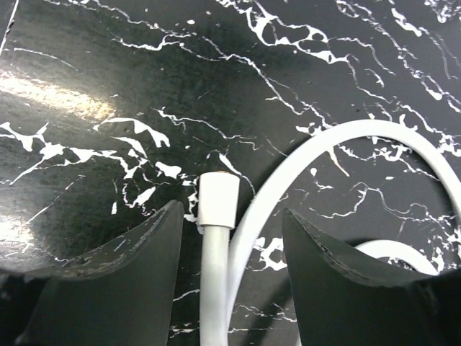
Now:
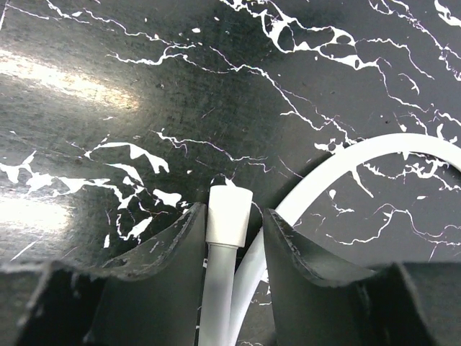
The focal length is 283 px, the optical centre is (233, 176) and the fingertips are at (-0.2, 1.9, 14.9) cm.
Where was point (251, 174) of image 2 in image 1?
[242, 151]
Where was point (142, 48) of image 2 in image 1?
[143, 35]
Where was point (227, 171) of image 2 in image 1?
[221, 147]
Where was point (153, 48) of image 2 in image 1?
[153, 35]
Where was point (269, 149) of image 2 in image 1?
[257, 130]
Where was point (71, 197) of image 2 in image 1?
[81, 166]
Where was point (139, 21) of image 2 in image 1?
[140, 10]
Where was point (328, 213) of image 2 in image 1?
[310, 188]
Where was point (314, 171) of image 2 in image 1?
[296, 150]
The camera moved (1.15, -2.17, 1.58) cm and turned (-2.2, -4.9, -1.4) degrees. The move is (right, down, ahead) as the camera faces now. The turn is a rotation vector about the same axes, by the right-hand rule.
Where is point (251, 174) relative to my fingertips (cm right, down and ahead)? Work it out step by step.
Same point in image 1: (242, 151)
Lens distortion: small
With the camera's turn undone = (242, 151) rotated by (2.2, 4.9, 1.4) degrees = (267, 140)
Parallax in y = 140 − 174 = -34 px
Pixels from centre = 140 − 176 = -36 px
Depth = (focal length × move down − pixels from centre × move ahead) / parallax = (283 × (-2.17) − (-36) × 1.58) / (-34) = (-614.11 − (-56.88)) / (-34) = -557.23 / (-34) = 16.4 cm
Right of the camera = (x − centre x) × depth / focal length = (251 − 233) × 16.4 / 283 = 1.0 cm
Down from the camera = (y − centre y) × depth / focal length = (174 − 176) × 16.4 / 283 = -0.1 cm
From the fingertips = (right, down, depth) − fingertips = (1.0, -0.1, 16.4) − (-0.2, 1.9, 14.9) = (1.2, -2.0, 1.5) cm
Would closing now pinch that exact spot? no
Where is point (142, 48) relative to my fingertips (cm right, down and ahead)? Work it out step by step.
Same point in image 1: (143, 35)
Lens distortion: small
With the camera's turn undone = (143, 35) rotated by (2.2, 4.9, 1.4) degrees = (171, 23)
Parallax in x = 171 − 142 = 29 px
Pixels from centre = 171 − 233 = -62 px
Depth = (focal length × move right − pixels from centre × move ahead) / parallax = (283 × 1.15 − (-62) × 1.58) / 29 = (325.45 − (-97.96)) / 29 = 423.41 / 29 = 14.6 cm
Right of the camera = (x − centre x) × depth / focal length = (142 − 233) × 14.6 / 283 = -4.7 cm
Down from the camera = (y − centre y) × depth / focal length = (48 − 176) × 14.6 / 283 = -6.6 cm
From the fingertips = (right, down, depth) − fingertips = (-4.7, -6.6, 14.6) − (-0.2, 1.9, 14.9) = (-4.5, -8.5, -0.3) cm
Would closing now pinch that exact spot? no
